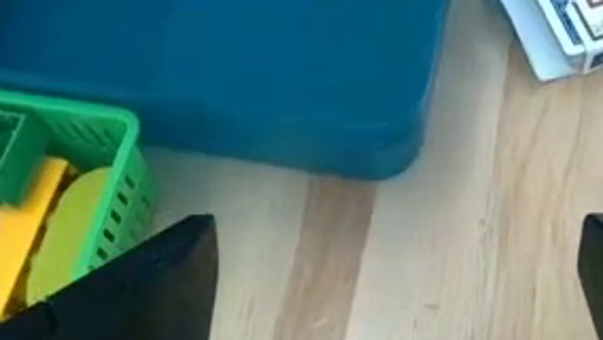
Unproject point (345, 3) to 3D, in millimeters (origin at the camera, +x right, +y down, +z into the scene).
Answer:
(21, -79, 320)

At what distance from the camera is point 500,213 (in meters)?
0.266

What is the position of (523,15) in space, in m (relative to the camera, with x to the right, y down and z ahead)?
(0.094, -0.065, 0.281)

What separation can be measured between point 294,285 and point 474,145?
9.2cm

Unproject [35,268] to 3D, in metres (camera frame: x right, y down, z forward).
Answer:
(-0.098, 0.036, 0.263)

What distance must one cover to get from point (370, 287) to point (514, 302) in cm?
5.4

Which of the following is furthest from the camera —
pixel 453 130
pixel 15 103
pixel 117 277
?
pixel 453 130

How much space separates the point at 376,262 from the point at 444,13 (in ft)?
0.323

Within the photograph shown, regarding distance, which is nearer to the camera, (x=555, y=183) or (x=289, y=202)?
(x=555, y=183)

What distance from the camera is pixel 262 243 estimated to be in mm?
283

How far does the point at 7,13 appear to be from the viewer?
36.0 centimetres

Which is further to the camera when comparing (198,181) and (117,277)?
(198,181)

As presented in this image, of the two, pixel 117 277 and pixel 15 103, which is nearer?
pixel 117 277

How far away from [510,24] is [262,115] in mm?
130

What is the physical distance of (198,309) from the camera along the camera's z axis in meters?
0.097

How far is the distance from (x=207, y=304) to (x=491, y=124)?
8.10 inches

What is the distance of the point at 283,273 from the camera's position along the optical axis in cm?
27.7

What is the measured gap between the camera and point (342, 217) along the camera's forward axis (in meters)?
0.280

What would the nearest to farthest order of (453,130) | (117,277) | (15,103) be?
(117,277)
(15,103)
(453,130)

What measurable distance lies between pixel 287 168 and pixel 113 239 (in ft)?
0.248

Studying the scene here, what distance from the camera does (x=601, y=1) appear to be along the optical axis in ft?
0.886

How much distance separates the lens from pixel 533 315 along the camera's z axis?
24.8cm

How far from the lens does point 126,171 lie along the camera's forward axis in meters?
0.249
